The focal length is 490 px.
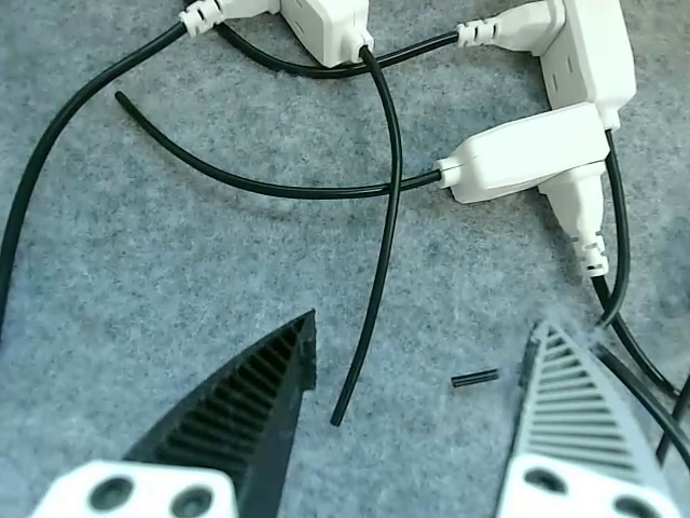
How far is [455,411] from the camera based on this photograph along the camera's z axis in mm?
163

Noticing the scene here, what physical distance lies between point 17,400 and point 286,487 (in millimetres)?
86

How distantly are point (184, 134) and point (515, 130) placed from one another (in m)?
0.115

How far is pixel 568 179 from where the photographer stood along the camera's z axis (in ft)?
0.542

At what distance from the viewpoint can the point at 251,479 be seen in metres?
0.080

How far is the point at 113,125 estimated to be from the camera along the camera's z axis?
0.573 feet

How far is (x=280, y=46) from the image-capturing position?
0.191m

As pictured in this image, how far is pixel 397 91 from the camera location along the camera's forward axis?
0.630 ft

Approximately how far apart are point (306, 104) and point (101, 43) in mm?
79

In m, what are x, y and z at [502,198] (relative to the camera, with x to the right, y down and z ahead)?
(0.060, -0.023, 0.185)

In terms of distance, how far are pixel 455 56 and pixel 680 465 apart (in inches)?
6.78

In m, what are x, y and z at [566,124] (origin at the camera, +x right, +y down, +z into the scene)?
(0.074, -0.045, 0.162)

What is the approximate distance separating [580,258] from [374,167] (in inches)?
3.22

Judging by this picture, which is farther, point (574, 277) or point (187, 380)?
point (574, 277)

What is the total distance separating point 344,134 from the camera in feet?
0.606

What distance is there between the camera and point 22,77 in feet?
0.573

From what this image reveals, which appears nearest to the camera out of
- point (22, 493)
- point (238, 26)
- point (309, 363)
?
point (309, 363)

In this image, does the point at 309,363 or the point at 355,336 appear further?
the point at 355,336

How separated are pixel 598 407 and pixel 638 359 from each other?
0.099 meters

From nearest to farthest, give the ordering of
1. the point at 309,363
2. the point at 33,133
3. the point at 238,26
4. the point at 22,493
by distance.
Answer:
the point at 309,363
the point at 22,493
the point at 33,133
the point at 238,26

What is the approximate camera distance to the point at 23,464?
145 mm

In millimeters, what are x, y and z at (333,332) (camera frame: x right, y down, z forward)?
(-4, 25, 165)
